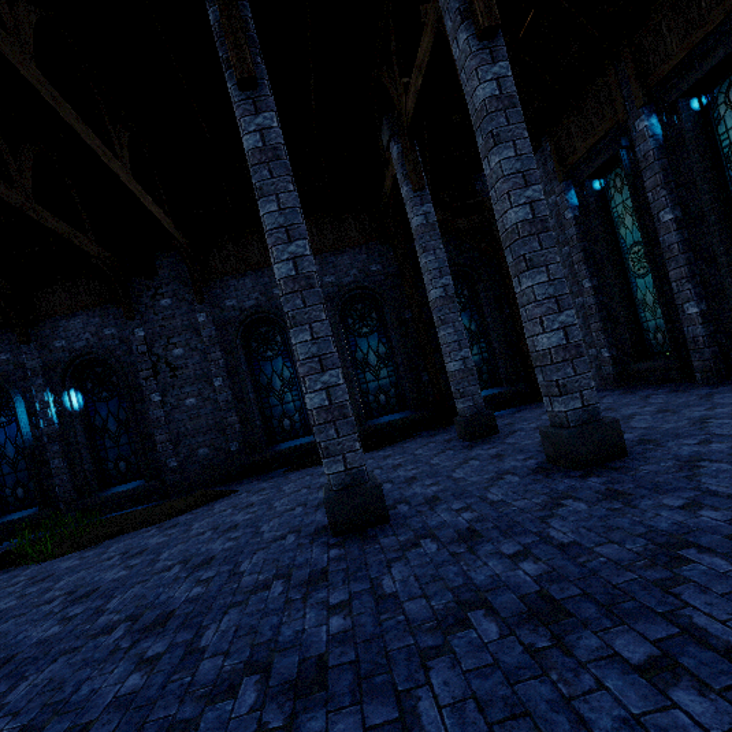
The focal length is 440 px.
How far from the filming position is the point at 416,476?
23.8 feet

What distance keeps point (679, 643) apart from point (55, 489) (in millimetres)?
14558

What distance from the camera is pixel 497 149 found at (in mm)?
5744

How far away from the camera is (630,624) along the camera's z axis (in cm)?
236

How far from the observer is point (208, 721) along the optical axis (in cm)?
234

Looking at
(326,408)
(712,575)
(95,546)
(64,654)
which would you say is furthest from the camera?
(95,546)

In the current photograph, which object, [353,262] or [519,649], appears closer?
[519,649]

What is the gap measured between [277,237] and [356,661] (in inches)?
177

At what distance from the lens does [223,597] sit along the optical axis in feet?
13.4

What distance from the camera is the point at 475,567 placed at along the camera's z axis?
3.47m

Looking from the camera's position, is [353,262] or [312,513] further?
[353,262]

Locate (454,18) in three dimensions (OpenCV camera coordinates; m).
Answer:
(1.14, -4.48, 5.96)

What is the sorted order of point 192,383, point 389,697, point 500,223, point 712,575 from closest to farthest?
point 389,697, point 712,575, point 500,223, point 192,383

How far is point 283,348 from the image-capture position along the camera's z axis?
526 inches

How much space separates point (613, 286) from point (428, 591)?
10.7 metres

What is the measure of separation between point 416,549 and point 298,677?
1813 millimetres

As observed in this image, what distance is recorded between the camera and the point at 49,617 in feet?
15.4

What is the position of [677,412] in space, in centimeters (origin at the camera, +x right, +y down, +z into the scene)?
(505, 78, 724)

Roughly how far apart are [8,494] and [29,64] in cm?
1170

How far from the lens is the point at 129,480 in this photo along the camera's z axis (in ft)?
41.4

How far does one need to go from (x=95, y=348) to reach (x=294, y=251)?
1000cm

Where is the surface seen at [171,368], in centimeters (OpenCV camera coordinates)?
(-569, 11, 1262)

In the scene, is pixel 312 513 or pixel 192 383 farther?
pixel 192 383
